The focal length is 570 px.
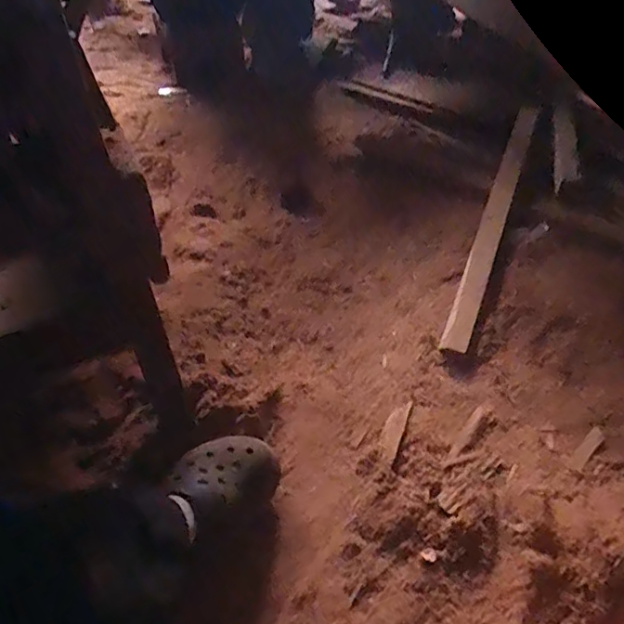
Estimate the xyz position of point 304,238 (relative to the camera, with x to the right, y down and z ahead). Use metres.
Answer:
(-0.014, -0.133, 1.021)

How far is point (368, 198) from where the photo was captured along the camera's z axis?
117.3 cm

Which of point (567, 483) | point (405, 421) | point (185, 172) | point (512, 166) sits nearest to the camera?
point (567, 483)

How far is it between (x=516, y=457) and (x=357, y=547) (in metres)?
0.225

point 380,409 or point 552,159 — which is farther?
point 552,159

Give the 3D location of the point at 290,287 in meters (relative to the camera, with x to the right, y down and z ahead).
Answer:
(-0.035, -0.040, 0.922)

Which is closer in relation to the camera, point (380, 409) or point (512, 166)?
point (380, 409)

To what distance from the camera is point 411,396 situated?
755 millimetres

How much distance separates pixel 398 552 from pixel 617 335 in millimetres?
457

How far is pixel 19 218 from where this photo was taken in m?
0.608

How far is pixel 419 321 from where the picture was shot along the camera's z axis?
859mm

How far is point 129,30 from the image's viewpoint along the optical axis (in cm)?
216.1

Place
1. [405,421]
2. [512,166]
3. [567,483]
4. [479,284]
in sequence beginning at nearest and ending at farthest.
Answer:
1. [567,483]
2. [405,421]
3. [479,284]
4. [512,166]

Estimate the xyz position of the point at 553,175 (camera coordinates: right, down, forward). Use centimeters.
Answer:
(45.2, -25.4, 106.2)

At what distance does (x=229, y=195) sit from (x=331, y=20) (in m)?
1.240

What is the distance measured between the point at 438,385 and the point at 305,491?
0.236 meters

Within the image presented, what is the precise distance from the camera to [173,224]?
101.4 centimetres

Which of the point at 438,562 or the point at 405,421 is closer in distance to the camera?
the point at 438,562

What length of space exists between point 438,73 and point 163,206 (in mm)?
837

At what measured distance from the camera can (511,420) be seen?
727mm

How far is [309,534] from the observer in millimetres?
621

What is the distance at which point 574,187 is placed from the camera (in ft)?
3.424

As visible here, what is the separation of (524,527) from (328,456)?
0.753 ft
